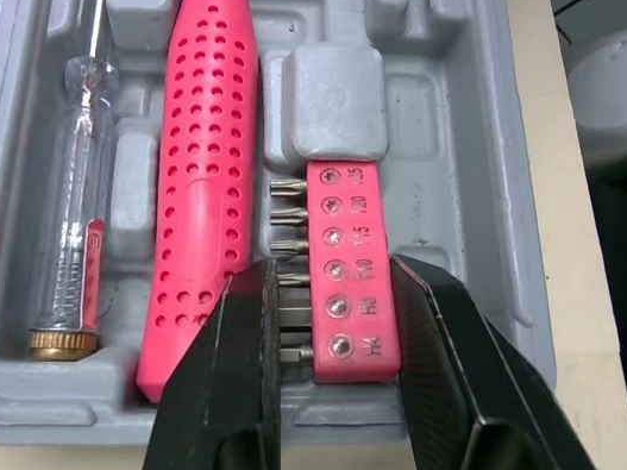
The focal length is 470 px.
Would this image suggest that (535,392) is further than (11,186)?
No

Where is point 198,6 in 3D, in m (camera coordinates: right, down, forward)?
(-0.027, -0.054, 0.110)

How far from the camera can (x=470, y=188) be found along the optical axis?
113 millimetres

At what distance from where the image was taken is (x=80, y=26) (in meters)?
0.110

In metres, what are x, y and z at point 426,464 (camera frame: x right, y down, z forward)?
(0.018, 0.037, 0.072)

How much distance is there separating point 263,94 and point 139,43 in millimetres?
34

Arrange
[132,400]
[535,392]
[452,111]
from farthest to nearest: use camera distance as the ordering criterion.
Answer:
[452,111], [132,400], [535,392]

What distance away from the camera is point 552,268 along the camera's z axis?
0.423ft

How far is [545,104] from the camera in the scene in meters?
0.147

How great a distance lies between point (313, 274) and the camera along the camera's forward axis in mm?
96

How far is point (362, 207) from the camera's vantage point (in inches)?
4.01

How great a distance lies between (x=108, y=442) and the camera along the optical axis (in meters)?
0.083

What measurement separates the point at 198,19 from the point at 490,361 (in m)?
0.097

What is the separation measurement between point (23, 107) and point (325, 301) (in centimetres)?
7.6

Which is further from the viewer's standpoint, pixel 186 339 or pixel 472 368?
pixel 186 339

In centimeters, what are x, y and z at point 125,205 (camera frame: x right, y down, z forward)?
(-4.2, -0.7, 10.4)

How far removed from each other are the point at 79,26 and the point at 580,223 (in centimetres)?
14.3

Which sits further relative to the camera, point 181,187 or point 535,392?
point 181,187

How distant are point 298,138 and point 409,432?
0.210ft

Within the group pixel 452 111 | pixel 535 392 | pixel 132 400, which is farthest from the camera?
pixel 452 111

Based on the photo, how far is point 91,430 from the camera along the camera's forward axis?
8.3 centimetres

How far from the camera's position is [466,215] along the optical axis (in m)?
0.115

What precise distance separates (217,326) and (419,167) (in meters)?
0.072
